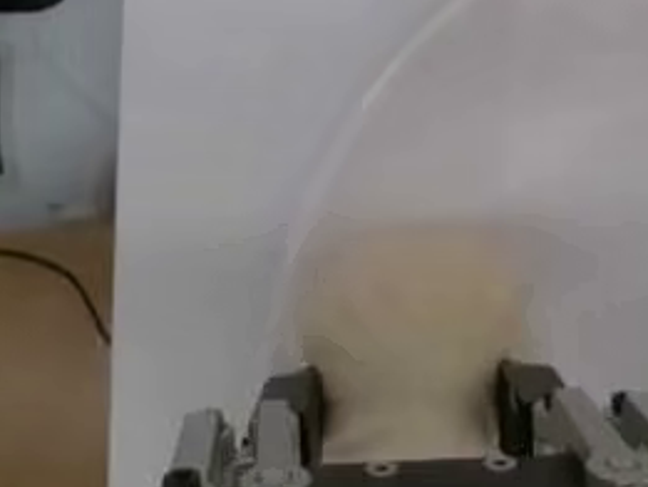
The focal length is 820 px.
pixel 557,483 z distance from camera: 15.9 cm
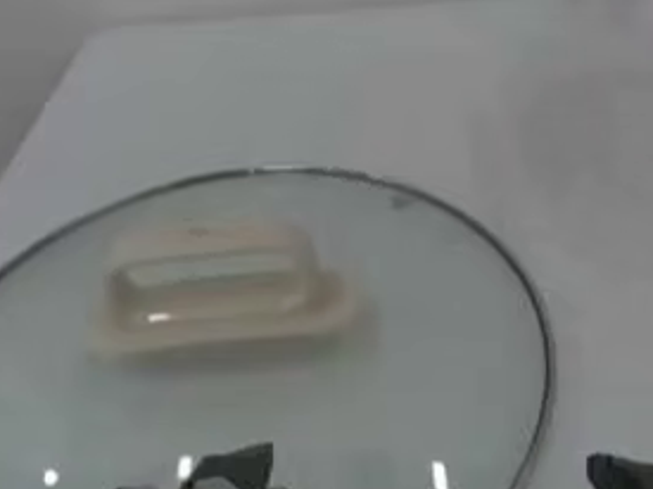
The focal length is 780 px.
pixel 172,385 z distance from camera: 33.8 cm
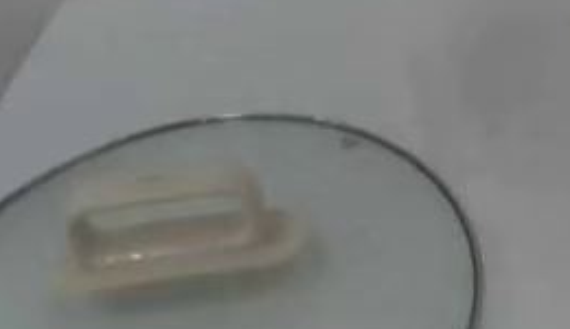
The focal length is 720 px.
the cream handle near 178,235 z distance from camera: 34.1 cm
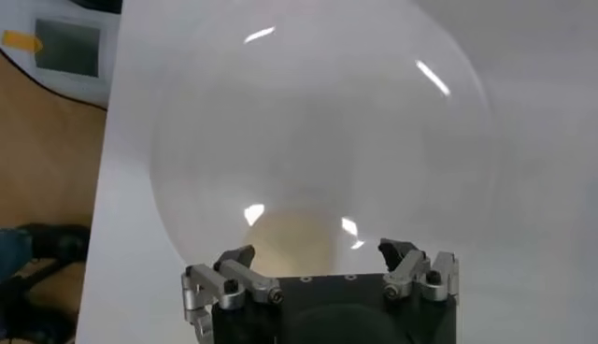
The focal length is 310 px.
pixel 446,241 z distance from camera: 30.6 cm
